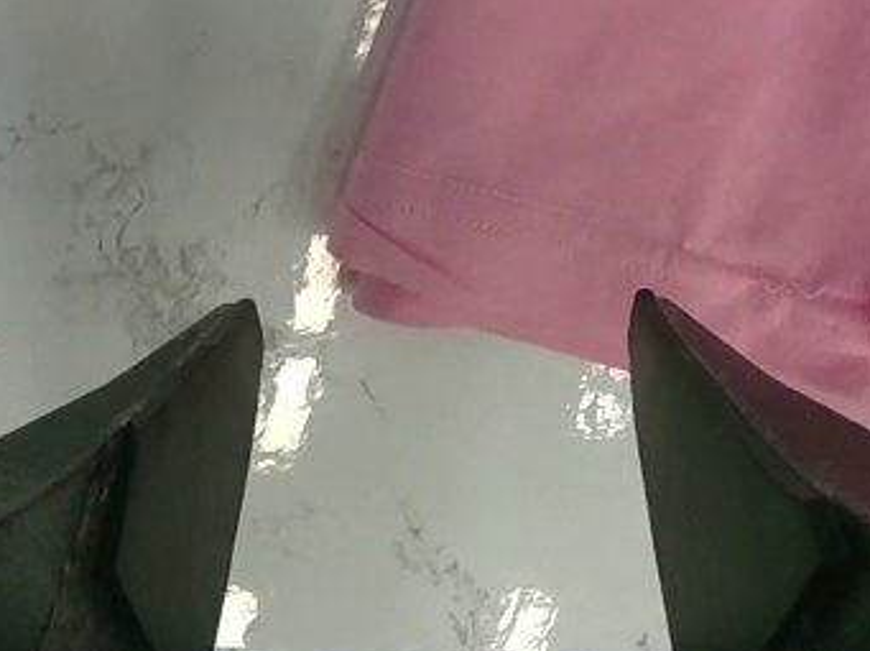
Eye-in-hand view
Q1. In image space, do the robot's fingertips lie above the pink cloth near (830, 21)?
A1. No.

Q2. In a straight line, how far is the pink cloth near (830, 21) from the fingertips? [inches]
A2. 4.5 inches.

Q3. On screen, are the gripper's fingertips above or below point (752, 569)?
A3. Above.

